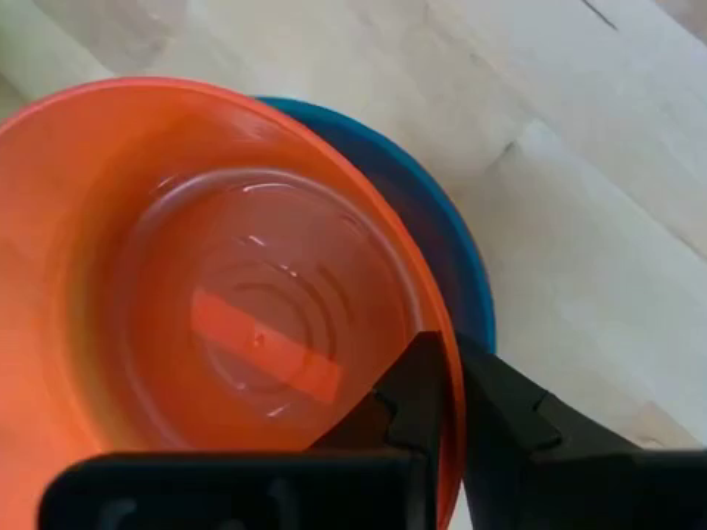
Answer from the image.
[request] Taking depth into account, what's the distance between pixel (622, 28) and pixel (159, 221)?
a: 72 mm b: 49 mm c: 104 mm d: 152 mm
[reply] d
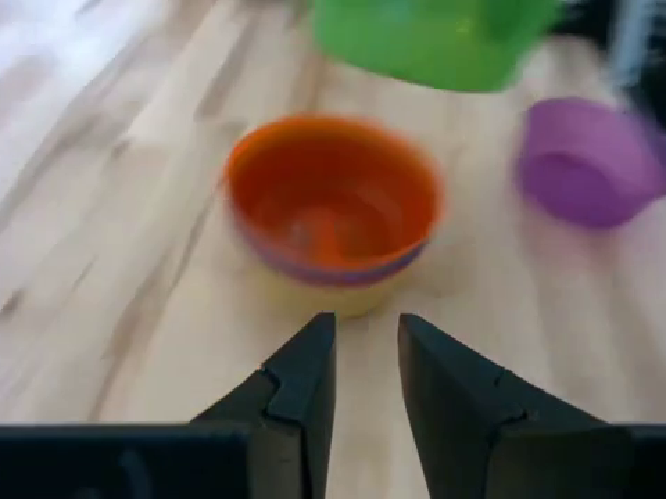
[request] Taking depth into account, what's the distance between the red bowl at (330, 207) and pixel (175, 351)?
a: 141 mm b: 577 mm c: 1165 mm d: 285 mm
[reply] a
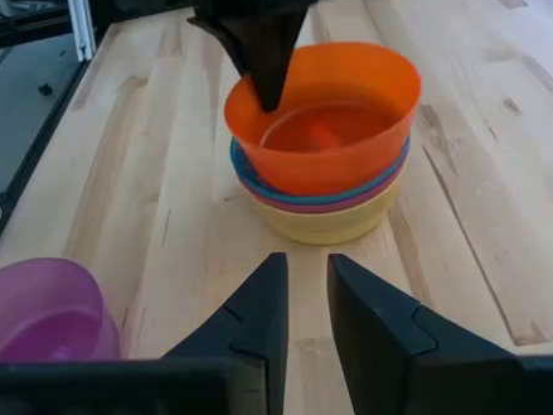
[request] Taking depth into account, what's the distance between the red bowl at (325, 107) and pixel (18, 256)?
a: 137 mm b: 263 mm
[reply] b
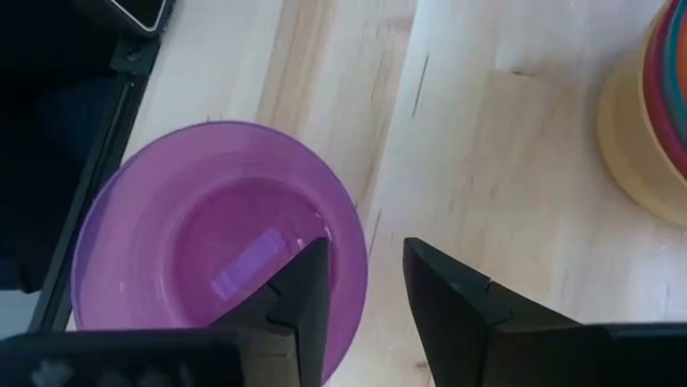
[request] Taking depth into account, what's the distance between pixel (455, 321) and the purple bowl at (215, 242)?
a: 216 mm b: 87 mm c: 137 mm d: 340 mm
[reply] c
